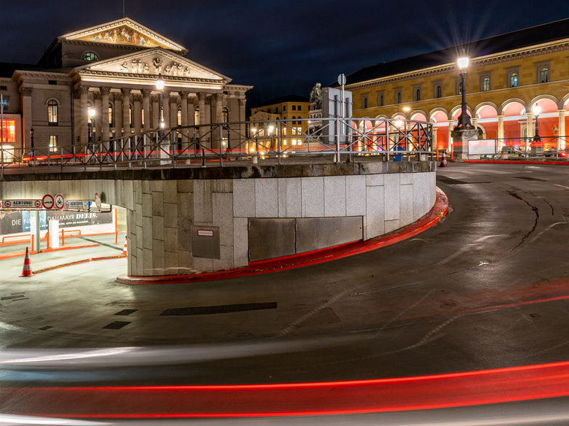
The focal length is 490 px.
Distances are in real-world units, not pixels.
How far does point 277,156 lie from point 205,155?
2067 millimetres

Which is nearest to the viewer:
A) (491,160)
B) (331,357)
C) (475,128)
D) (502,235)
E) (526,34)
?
(331,357)

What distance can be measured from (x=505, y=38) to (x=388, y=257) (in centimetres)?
6340

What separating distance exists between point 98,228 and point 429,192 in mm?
15233

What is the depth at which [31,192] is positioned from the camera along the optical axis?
61.7 feet

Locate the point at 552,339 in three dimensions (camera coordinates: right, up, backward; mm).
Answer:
(3249, -1520, -6945)

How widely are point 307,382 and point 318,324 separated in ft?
6.70

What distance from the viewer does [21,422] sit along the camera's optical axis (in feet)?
16.4

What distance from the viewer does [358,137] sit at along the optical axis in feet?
45.5

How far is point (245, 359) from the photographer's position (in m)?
6.67

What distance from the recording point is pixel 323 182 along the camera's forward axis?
12381mm

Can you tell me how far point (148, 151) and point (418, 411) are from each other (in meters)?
18.4

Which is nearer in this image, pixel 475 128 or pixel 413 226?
pixel 413 226

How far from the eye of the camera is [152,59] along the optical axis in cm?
6720

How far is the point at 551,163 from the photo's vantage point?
26.8 metres

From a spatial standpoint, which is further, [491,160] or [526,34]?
[526,34]

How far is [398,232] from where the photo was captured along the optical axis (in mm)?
13473

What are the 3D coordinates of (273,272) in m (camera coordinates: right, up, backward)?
(-0.35, -1.30, -11.38)

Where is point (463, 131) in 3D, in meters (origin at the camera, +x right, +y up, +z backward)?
(11.24, 5.51, -33.47)

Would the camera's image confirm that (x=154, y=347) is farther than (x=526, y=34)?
No

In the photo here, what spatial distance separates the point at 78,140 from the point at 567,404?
70269 mm

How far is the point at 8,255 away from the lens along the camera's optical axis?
1949 cm

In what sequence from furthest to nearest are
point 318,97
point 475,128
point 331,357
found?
point 475,128
point 318,97
point 331,357
